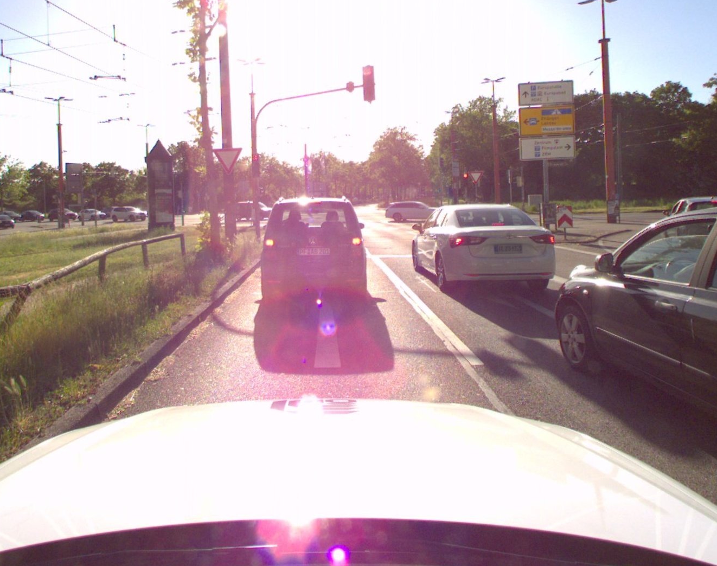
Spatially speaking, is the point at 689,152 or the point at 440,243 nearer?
the point at 440,243

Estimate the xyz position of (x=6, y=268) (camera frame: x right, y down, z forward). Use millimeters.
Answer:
(-8648, -313, 12147)

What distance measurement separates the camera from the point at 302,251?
814 cm

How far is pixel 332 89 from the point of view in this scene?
1683cm

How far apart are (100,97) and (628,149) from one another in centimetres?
6035

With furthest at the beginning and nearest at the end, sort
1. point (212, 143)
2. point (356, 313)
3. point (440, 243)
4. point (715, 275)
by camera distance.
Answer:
point (212, 143) > point (440, 243) > point (356, 313) > point (715, 275)

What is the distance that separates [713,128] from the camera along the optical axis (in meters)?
64.0

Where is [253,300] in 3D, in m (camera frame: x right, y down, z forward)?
(-1.71, 0.26, 8.36)

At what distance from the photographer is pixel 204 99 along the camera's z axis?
11634 mm

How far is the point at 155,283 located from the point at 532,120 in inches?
753

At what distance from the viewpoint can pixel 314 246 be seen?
811cm

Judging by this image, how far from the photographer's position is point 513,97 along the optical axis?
871 inches

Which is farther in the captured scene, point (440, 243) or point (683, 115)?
point (683, 115)

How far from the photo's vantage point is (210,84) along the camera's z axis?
11626 millimetres

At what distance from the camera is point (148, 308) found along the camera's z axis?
656cm

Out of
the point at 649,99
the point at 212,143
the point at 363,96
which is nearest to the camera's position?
the point at 212,143

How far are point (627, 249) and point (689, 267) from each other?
0.76 metres

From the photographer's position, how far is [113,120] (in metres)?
20.6

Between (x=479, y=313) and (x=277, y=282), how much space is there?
2968 millimetres

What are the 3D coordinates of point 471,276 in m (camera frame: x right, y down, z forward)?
(1.70, -0.12, 8.48)

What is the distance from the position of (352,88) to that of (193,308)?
1166 cm

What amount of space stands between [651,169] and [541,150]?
52733 mm

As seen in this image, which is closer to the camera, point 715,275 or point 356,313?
point 715,275
